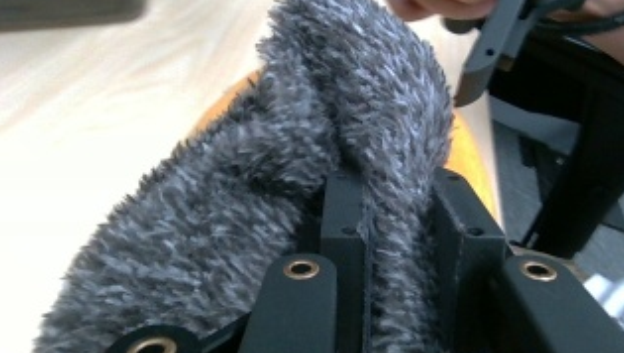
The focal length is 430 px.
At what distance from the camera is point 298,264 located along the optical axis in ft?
0.221

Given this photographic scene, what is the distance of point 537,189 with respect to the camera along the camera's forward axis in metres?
1.349

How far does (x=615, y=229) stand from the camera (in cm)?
129.5

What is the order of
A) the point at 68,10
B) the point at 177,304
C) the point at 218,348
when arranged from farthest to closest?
the point at 68,10 → the point at 177,304 → the point at 218,348

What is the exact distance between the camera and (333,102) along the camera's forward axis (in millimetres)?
83

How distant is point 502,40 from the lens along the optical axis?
0.137 m

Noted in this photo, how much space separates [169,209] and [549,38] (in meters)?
0.381

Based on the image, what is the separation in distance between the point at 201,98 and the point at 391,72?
22.5 centimetres

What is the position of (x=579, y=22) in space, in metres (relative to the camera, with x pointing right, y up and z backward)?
(0.190, 0.109, -0.286)

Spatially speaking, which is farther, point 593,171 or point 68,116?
point 593,171

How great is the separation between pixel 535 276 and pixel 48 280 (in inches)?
7.60

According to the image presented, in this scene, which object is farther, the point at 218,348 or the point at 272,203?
the point at 272,203

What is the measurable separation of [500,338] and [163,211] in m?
0.065

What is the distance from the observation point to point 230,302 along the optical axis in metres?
0.083

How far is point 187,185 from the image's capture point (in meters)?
0.087

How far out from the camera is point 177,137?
10.21 inches

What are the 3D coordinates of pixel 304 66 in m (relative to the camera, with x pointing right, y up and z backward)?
(-0.001, 0.022, -0.086)

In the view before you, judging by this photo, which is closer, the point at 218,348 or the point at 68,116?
the point at 218,348

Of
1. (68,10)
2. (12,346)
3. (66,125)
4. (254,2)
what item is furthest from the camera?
(254,2)

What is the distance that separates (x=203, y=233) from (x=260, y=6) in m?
0.344

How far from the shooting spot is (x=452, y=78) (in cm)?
37.8

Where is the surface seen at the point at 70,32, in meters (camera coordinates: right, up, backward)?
(-0.162, 0.097, -0.306)
